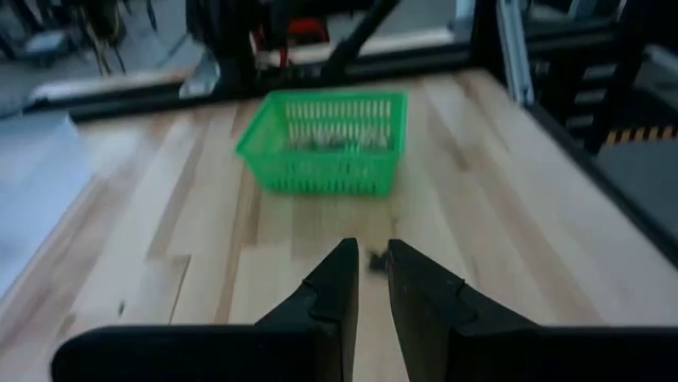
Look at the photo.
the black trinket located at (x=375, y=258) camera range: 27.0 cm.
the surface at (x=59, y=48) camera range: 331.3 cm.
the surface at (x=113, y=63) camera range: 306.7 cm.
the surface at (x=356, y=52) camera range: 46.4 cm.
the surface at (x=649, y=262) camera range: 24.4 cm.
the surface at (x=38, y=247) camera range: 32.0 cm.
